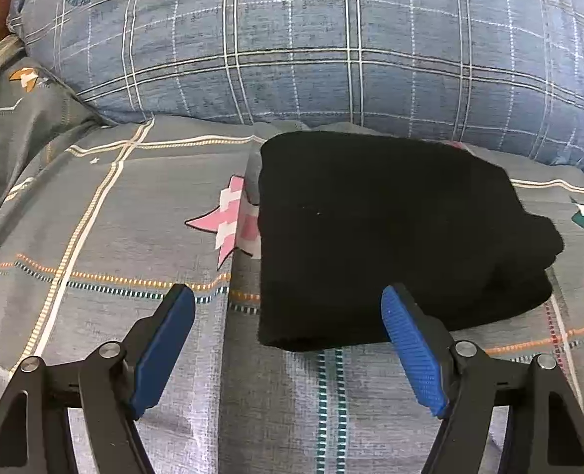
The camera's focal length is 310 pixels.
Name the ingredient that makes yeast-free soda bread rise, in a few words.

Baking soda

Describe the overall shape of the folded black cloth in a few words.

Roughly rectangular

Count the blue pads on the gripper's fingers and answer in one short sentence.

There are two blue pads.

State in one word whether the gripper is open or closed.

Open

Given the big blue plaid pillow @ 328,6 and the grey plaid bedspread @ 105,229, return the one closer to the camera. Tell me briefly.

The grey plaid bedspread, by the look of it.

